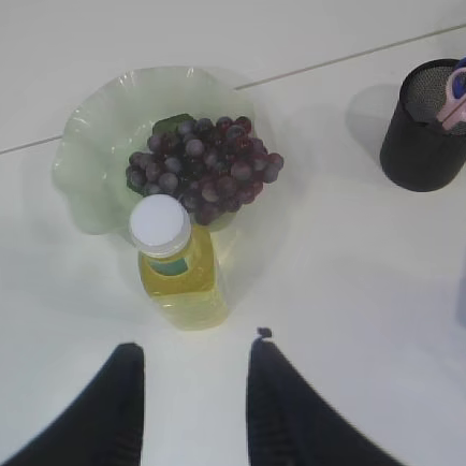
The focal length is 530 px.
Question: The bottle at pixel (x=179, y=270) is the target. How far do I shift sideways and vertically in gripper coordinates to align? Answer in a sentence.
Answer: It's 1 cm to the left and 9 cm down in the gripper's frame.

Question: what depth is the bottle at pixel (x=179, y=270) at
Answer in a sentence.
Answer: It's about 39 cm away.

